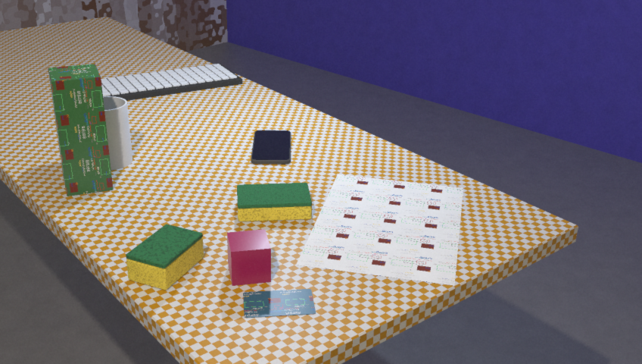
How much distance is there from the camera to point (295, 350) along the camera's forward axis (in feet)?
2.751

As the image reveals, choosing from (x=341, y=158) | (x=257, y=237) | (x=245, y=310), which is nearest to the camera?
(x=245, y=310)

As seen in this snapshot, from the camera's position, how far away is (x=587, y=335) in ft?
6.629

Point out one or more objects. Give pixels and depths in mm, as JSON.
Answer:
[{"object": "card", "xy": [278, 303], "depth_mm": 919}, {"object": "phone", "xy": [271, 147], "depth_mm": 1344}]

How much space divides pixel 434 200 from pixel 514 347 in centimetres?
94.1

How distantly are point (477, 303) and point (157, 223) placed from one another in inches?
50.62

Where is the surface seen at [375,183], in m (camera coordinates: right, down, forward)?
(0.091, 0.002, 1.237)

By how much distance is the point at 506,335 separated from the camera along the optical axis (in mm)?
2013

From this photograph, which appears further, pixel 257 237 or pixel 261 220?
pixel 261 220

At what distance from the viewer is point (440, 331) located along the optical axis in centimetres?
202.5

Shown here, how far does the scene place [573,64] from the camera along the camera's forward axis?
3.159 meters

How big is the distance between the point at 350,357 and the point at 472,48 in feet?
9.221

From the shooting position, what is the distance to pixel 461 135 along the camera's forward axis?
10.902 feet

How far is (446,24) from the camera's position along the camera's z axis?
353.0 cm

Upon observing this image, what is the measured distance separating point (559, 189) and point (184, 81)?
171.2cm

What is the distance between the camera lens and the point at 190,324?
87.9cm

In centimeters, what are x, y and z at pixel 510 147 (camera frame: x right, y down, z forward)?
(81.2, -14.8, 320.8)

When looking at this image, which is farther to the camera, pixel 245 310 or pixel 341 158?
pixel 341 158
